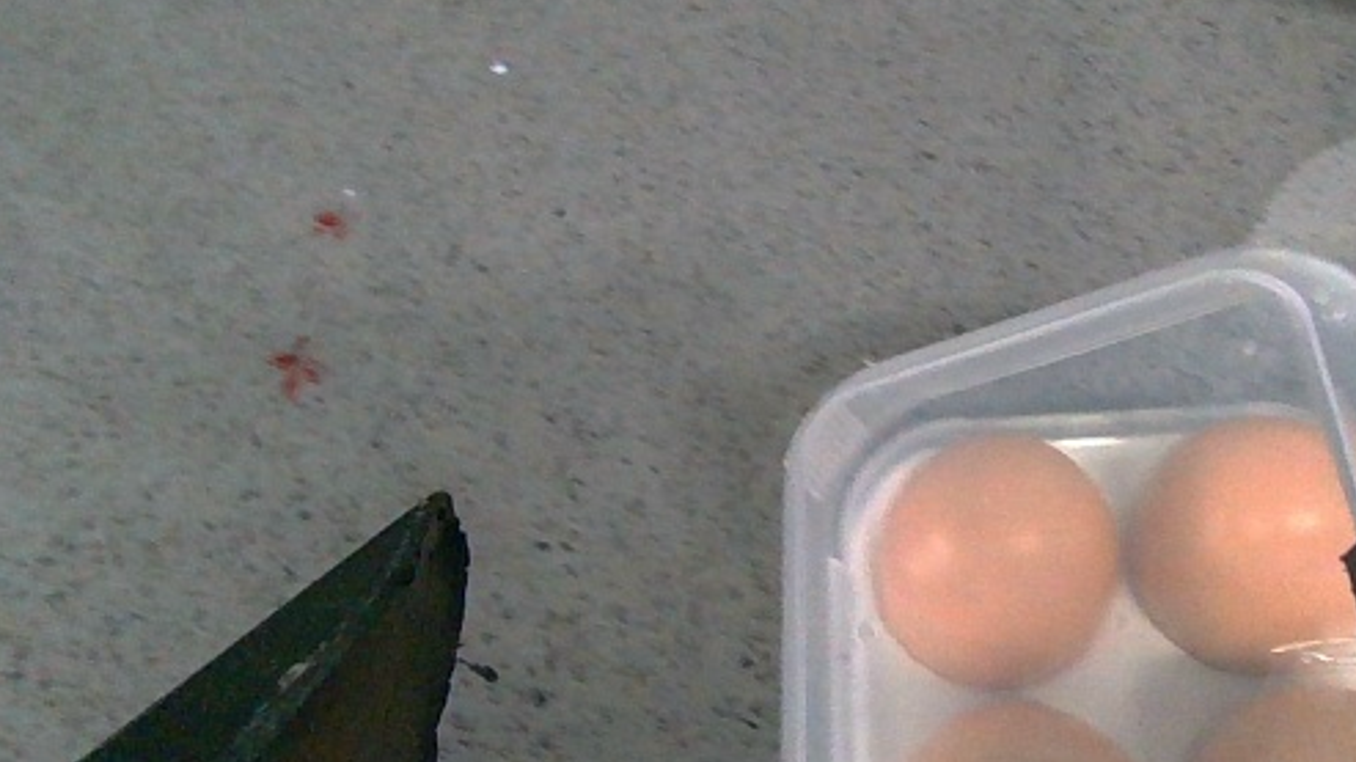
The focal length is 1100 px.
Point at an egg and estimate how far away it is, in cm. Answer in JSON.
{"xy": [994, 565], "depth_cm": 17.2}
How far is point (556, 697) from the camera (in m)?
0.223
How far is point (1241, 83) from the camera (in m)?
0.306
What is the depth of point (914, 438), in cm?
18.8
